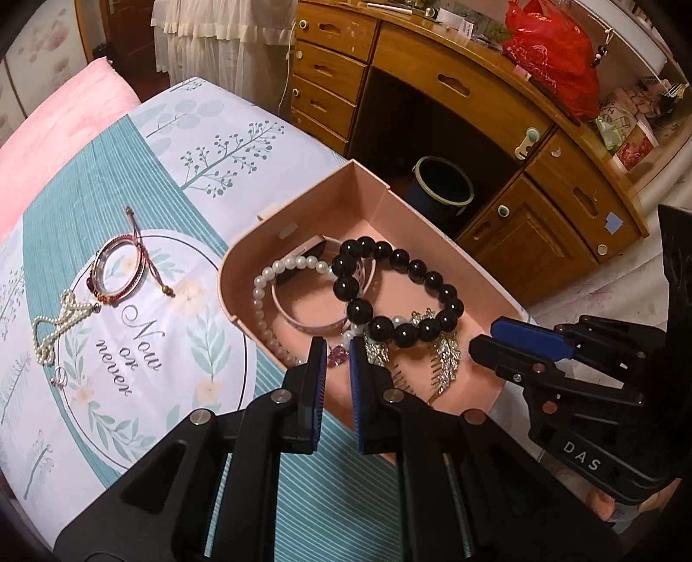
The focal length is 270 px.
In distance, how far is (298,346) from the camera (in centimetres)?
17.0

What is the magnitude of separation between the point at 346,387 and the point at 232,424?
109 mm

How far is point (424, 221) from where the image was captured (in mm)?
171

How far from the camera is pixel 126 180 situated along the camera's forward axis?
0.207 m

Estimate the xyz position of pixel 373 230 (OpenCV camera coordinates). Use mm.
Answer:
(28, -35, 217)

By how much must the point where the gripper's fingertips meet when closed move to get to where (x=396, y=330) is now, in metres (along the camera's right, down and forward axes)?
(0.033, -0.001, 0.017)

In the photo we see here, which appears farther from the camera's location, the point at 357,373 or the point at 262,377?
the point at 262,377

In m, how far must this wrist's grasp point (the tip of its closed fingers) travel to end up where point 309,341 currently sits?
0.048

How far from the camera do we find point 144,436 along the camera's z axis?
0.125 m

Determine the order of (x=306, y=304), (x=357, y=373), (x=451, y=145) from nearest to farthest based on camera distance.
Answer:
1. (x=357, y=373)
2. (x=306, y=304)
3. (x=451, y=145)

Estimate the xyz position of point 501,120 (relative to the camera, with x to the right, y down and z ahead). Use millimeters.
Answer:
(376, -353, 461)

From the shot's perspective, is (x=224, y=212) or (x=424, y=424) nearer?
(x=424, y=424)

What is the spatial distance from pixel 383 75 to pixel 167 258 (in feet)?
2.612

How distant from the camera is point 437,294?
0.658 ft

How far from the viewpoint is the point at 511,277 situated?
2.404ft

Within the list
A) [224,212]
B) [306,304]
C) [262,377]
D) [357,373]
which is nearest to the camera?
[357,373]

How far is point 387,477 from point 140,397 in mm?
184

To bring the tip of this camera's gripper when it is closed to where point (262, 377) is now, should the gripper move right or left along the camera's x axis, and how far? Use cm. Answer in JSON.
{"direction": "left", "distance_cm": 5.0}

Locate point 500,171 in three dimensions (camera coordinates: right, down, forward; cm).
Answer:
(56.5, -35.4, 76.4)

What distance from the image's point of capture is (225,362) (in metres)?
0.160

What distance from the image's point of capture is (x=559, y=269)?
0.569 m

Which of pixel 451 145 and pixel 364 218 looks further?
pixel 451 145

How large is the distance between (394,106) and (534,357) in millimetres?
974

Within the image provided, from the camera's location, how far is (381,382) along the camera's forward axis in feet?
0.288

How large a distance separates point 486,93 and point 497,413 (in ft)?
2.061

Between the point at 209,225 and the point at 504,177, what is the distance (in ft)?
2.985

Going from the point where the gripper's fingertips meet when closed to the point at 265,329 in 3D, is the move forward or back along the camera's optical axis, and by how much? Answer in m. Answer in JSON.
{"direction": "forward", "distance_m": 0.034}
